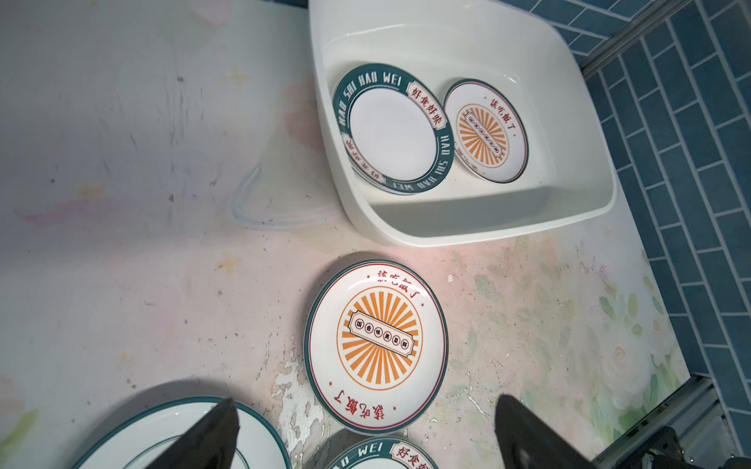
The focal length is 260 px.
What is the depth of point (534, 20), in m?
0.426
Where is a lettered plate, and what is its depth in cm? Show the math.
Location: (394, 127)
Opposite edges: (366, 64), (421, 192)
Size in pixels = √((421 − 366)² + (192 − 64)²) = 139 px
Physical size ≈ 18.1 cm
Depth = focal length × physical size ÷ size in pixels = 260 × 18.1 ÷ 139 = 33.9 cm
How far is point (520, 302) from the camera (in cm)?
41.7
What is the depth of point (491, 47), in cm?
45.2
